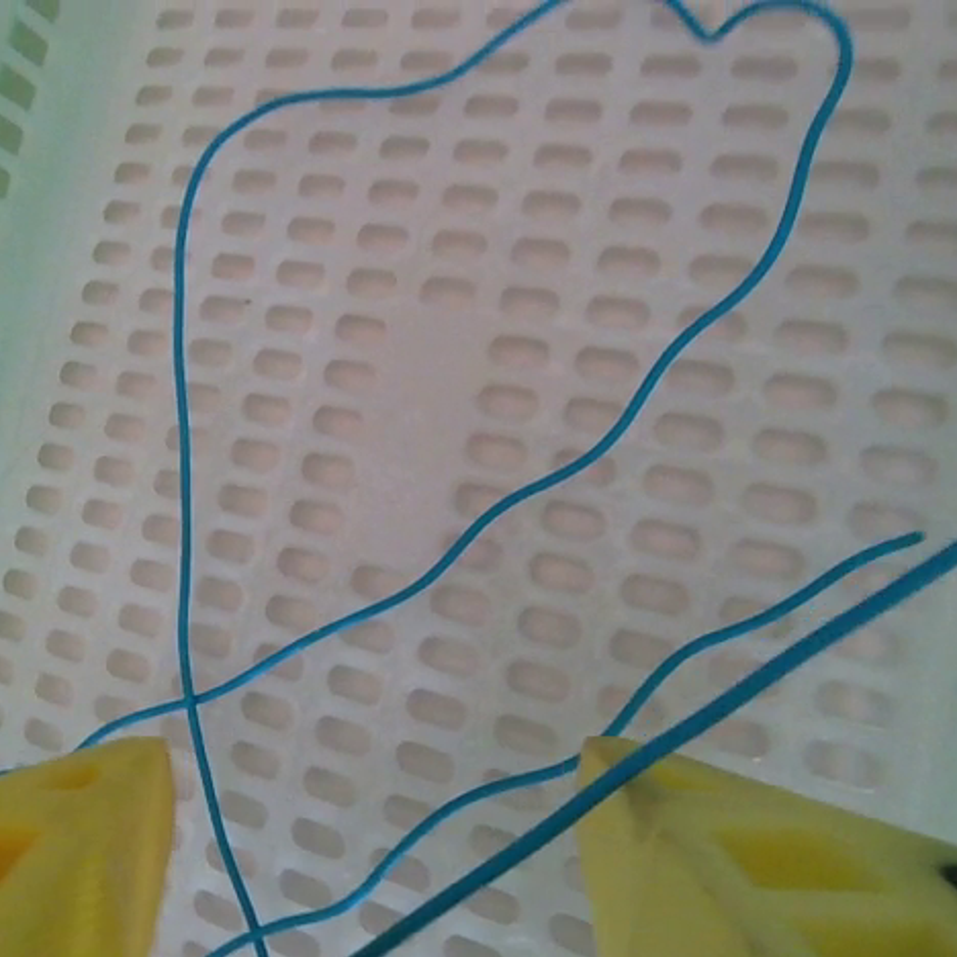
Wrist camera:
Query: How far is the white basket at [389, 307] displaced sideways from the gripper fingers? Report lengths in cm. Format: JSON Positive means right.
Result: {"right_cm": 0.3}
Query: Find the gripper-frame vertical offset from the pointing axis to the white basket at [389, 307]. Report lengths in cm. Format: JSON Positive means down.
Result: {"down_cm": -3.4}
